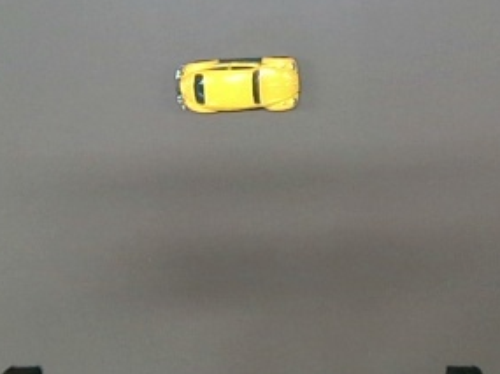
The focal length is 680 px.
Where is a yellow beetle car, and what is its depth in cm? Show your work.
Pixel: (239, 85)
Edges: (178, 86), (299, 83)
Apparent size = sqrt((299 - 178)^2 + (86 - 83)^2) = 121 px
Real size: about 10.6 cm
Distance from the camera = focal length * real size / apparent size = 680 * 10.6 / 121 = 59.6 cm
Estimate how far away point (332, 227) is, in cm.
65.1
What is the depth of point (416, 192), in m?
0.65
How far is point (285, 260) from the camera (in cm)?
65.6
